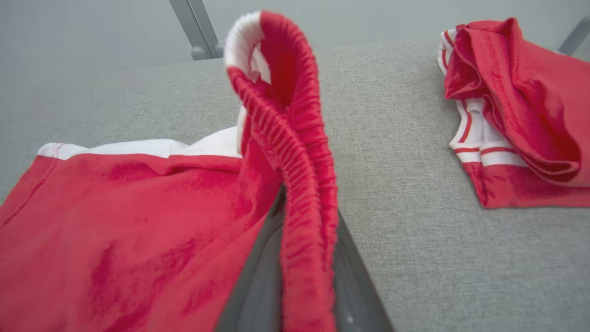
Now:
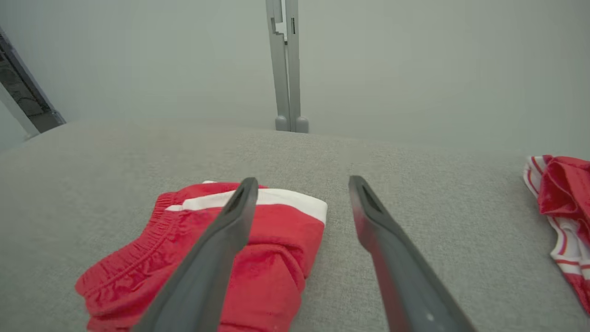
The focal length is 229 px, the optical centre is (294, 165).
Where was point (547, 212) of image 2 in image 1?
[452, 95]
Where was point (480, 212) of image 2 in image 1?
[376, 111]
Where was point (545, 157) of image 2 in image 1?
[457, 27]
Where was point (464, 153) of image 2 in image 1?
[377, 45]
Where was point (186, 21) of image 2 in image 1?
out of view
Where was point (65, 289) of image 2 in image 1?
out of view
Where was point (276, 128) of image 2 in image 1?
[198, 64]
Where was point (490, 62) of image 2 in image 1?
out of view
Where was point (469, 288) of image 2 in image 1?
[345, 202]
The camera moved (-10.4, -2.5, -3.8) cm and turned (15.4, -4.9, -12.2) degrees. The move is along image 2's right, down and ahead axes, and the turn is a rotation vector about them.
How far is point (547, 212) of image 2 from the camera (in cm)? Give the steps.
In image 1: (452, 95)
Lens distortion: too large to triangulate
Estimated depth ≈ 21.7 cm
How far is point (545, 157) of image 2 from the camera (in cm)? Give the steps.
In image 1: (457, 27)
Lens distortion: too large to triangulate
Estimated depth ≈ 25.5 cm
